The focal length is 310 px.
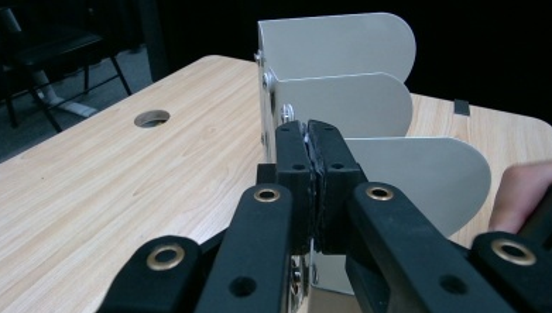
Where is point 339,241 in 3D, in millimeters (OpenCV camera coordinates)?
(18, 25, 88)

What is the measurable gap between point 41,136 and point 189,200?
5.474 feet

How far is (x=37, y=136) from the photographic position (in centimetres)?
156.8

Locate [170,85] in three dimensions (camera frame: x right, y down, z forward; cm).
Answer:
(-18.3, -12.4, 53.4)

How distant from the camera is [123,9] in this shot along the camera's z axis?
7.333 ft

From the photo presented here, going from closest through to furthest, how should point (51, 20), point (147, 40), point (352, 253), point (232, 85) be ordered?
1. point (352, 253)
2. point (232, 85)
3. point (147, 40)
4. point (51, 20)

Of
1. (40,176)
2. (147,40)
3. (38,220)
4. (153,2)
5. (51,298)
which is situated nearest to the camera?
(51,298)

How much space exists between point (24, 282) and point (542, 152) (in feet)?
1.83

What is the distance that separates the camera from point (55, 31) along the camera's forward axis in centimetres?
156.4

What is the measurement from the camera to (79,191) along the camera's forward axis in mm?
331

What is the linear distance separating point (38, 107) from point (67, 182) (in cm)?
184.9

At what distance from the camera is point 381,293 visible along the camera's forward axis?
69mm

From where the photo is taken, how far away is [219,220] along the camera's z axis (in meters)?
0.30

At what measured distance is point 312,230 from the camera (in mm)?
92

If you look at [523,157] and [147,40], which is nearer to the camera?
[523,157]

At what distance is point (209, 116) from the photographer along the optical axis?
450mm

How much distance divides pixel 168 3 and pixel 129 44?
134.4 cm

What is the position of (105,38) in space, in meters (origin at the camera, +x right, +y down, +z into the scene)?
(-0.836, -0.578, 1.510)

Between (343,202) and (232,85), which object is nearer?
(343,202)

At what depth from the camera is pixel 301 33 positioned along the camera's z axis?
0.759ft

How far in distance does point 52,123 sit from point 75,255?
1.45m

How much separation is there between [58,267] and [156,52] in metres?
1.41
